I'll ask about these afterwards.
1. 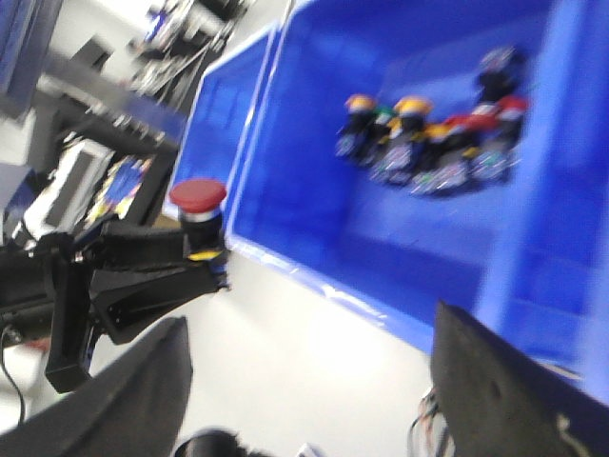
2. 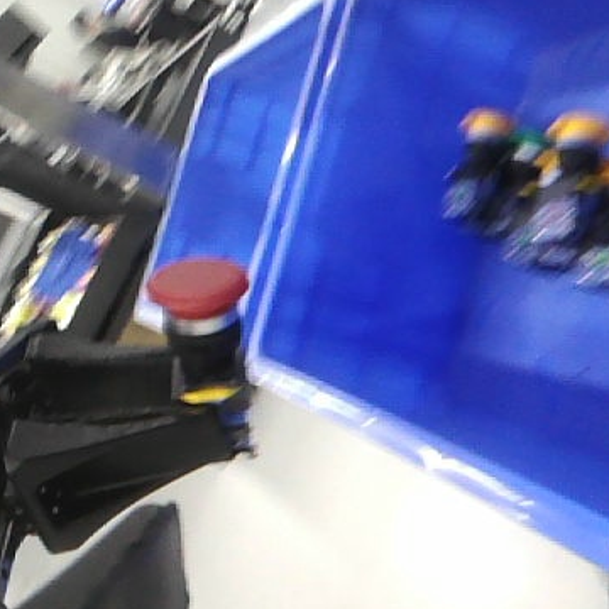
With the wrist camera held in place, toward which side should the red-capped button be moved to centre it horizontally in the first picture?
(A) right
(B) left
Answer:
(A) right
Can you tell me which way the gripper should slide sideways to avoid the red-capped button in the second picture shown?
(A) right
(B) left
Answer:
(A) right
